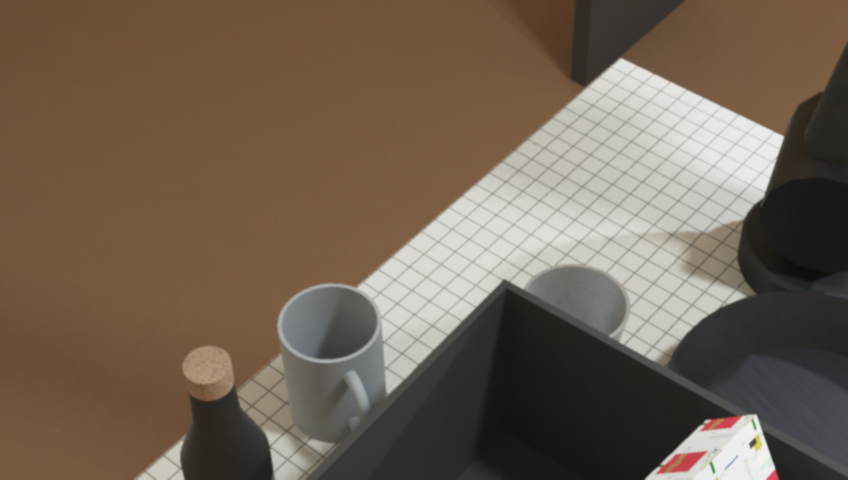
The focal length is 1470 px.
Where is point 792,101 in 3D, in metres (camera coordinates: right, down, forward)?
(0.674, -0.253, 2.684)

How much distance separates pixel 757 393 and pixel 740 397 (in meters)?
0.015

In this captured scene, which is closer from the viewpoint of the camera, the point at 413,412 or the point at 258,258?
the point at 413,412

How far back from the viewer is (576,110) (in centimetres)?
141.4

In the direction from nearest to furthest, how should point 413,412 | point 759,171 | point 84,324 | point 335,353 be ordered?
point 413,412 → point 335,353 → point 759,171 → point 84,324

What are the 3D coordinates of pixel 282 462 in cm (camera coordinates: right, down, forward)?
(-11.0, 17.2, 113.8)

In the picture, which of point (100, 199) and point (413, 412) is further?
point (100, 199)

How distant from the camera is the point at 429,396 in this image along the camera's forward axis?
39.64 inches

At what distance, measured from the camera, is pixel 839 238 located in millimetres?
1162

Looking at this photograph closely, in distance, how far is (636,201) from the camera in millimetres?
1327

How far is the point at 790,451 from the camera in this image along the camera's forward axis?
3.072 feet

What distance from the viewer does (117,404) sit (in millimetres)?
2238

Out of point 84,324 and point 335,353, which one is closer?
point 335,353

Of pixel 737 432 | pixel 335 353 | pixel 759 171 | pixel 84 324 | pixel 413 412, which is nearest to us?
pixel 737 432

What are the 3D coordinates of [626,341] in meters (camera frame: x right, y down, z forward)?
(0.167, 0.084, 1.214)

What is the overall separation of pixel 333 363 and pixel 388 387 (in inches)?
4.65

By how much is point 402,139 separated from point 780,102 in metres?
0.695

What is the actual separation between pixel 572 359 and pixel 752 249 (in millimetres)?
277

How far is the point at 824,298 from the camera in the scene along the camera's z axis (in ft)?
3.891

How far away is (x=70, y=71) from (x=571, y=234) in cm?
172.1

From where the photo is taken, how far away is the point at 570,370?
1041 millimetres

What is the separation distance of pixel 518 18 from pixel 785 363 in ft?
5.799

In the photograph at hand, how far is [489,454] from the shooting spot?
1135 mm
